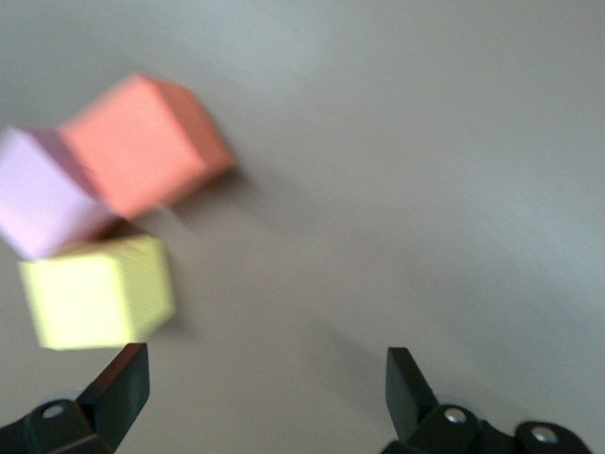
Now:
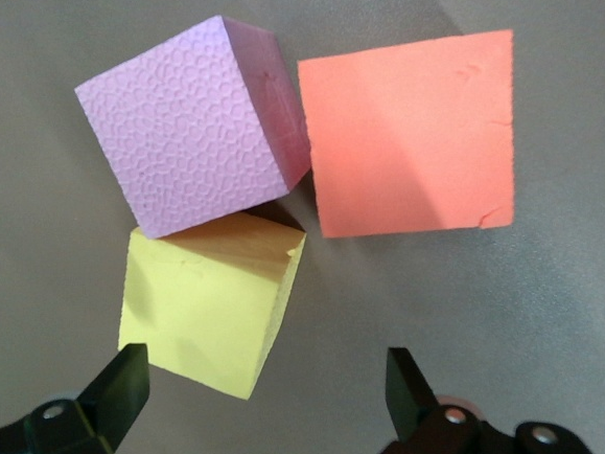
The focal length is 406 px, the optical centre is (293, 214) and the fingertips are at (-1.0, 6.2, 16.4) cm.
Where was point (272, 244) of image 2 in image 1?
[123, 243]
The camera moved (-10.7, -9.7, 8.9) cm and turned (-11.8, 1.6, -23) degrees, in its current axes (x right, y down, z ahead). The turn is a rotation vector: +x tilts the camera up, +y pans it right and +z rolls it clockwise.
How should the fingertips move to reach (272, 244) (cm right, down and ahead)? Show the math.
Same point in image 1: (123, 243)
Lens distortion: small
With the camera's turn undone = (123, 243) rotated by (11.8, -1.6, 23) degrees = (125, 87)
Disparity in y = 87 - 244 = -157 px
Pixels from centre = 87 - 214 = -127 px
Depth = (focal length × move down - pixels from centre × move ahead) / disparity = (406 × (-9.7) - (-127) × 8.9) / (-157) = (-3938.2 - (-1130.3)) / (-157) = -2807.9 / (-157) = 17.9 cm
Right of the camera = (x - centre x) × depth / focal length = (272 - 293) × 17.9 / 406 = -0.9 cm
Down from the camera = (y - centre y) × depth / focal length = (244 - 214) × 17.9 / 406 = 1.3 cm
From the fingertips = (right, down, depth) - fingertips = (-0.9, 1.3, 17.9) - (-1.0, 6.2, 16.4) = (0.1, -4.9, 1.5) cm
Between the fingers? no
